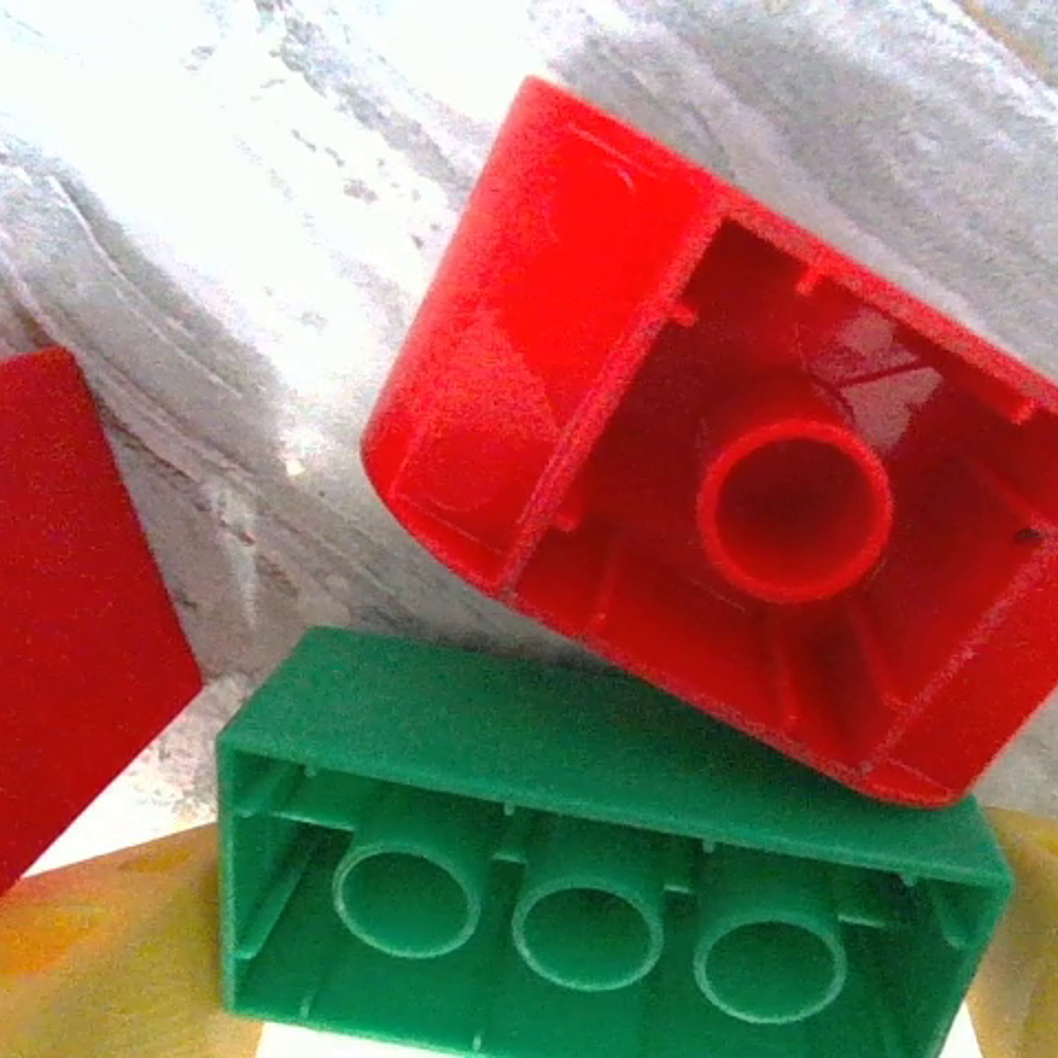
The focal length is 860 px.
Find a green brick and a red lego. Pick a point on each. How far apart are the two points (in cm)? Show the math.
Green brick: at (486, 854), depth ≈ 7.7 cm
Red lego: at (45, 651), depth ≈ 7.4 cm
Difference across the image ≈ 4.2 cm
Depth difference = 7.7 - 7.4 = 0.3 cm
Distance = sqrt(difference across the image^2 + depth difference^2) = sqrt(4.2^2 + 0.3^2) = 4.2 cm
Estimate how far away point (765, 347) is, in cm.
7.4
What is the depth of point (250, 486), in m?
0.085
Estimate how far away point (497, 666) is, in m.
0.087
